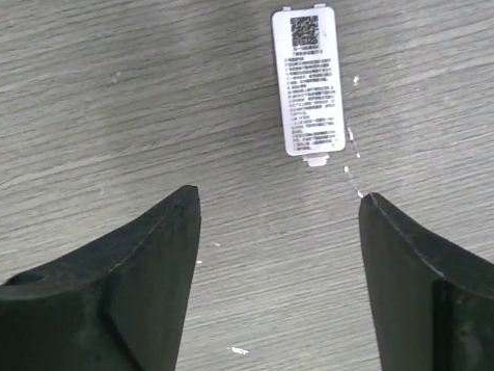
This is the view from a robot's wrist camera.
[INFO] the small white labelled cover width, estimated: 0.025 m
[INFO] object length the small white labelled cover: 0.058 m
